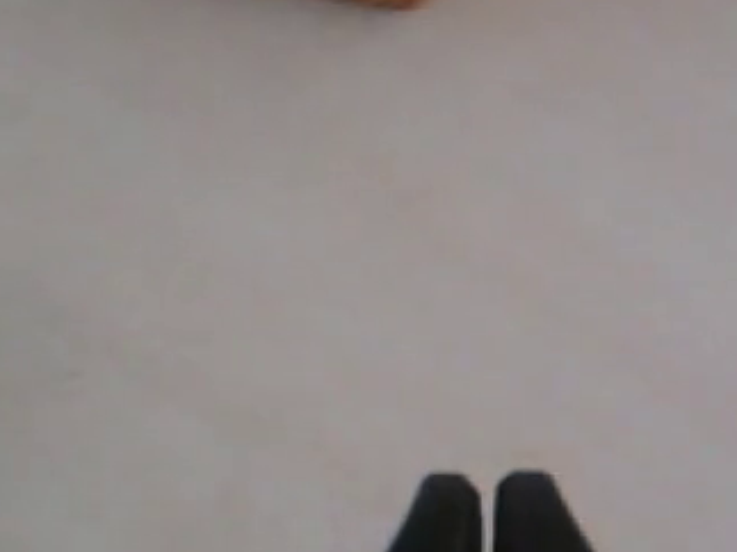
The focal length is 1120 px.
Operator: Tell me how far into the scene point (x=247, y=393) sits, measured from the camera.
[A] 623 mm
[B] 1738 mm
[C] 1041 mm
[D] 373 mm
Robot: [D]
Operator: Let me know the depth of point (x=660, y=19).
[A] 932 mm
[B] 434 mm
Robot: [B]
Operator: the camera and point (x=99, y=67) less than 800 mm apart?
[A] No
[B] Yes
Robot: [B]
